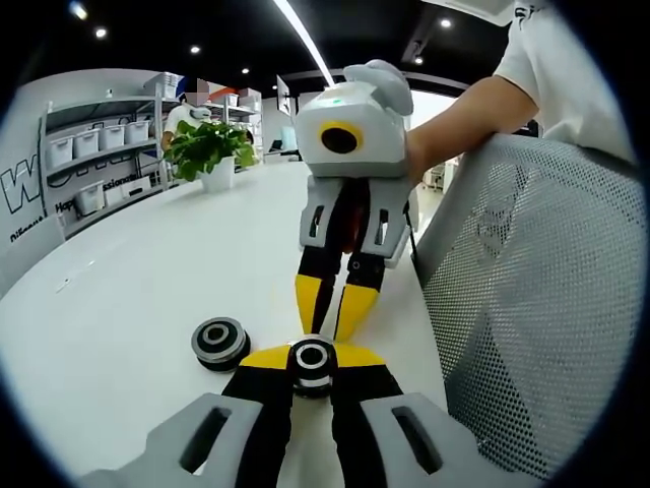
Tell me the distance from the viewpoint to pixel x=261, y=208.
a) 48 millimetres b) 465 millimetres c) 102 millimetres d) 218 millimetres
b

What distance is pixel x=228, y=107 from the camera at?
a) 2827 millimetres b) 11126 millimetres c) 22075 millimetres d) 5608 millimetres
a

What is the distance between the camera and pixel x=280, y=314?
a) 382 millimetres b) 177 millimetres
b

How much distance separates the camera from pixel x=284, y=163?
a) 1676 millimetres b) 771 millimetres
a

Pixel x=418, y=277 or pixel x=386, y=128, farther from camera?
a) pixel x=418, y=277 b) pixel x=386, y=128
a

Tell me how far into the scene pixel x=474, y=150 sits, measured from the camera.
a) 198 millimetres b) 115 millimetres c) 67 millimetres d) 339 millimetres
a

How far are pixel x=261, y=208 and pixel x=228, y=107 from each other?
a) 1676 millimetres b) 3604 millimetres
b

